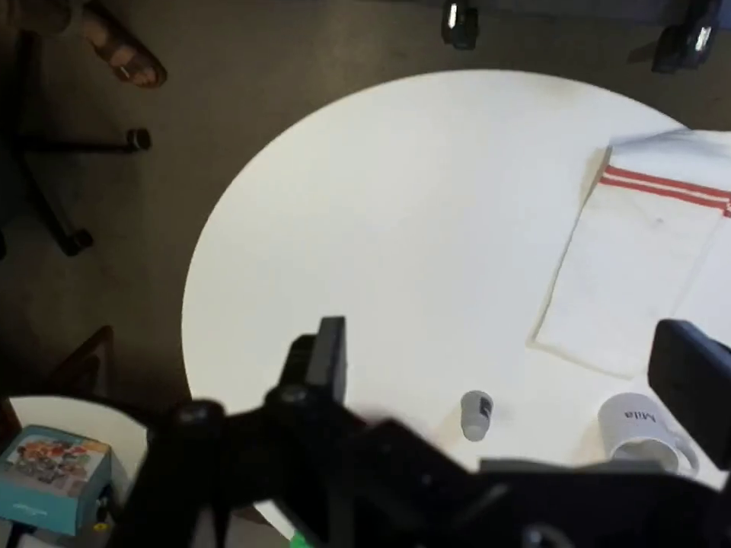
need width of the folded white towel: 6.0 in
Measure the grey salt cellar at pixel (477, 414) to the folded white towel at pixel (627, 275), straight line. 10.7 in
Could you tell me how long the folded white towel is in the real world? 12.7 in
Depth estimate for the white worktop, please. 29.9 in
